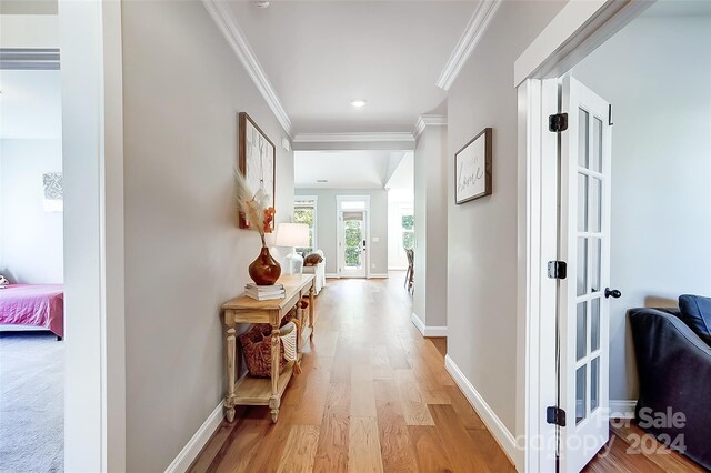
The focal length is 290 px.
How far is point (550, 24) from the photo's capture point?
1178 mm

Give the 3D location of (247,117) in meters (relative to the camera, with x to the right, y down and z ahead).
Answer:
(-0.81, -0.90, 2.16)

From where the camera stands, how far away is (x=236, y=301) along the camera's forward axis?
6.11ft

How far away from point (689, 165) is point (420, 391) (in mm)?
2341

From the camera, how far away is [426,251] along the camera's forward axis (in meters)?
3.51

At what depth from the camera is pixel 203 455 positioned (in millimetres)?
1492

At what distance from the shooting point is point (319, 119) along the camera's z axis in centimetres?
359

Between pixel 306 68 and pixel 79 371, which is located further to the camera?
pixel 306 68

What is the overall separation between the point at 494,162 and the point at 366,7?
4.06 feet

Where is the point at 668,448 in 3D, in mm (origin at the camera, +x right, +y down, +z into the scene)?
(1698, 1149, 1557)

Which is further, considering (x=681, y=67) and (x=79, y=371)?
(x=681, y=67)

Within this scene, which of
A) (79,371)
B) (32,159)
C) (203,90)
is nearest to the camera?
(79,371)

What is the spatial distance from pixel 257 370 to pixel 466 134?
7.55ft

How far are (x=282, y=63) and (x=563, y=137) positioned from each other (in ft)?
6.95

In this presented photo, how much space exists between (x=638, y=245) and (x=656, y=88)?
1.03m

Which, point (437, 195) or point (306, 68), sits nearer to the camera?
point (306, 68)

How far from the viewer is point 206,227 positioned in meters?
1.63

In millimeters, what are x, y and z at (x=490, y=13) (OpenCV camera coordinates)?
(805, -1329, 1710)

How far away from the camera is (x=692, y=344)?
152cm

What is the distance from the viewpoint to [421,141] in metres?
3.74

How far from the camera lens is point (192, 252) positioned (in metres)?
1.49

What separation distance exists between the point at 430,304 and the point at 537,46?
2767mm

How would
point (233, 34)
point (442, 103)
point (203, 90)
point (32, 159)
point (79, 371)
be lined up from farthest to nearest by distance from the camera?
point (32, 159) > point (442, 103) > point (233, 34) > point (203, 90) > point (79, 371)
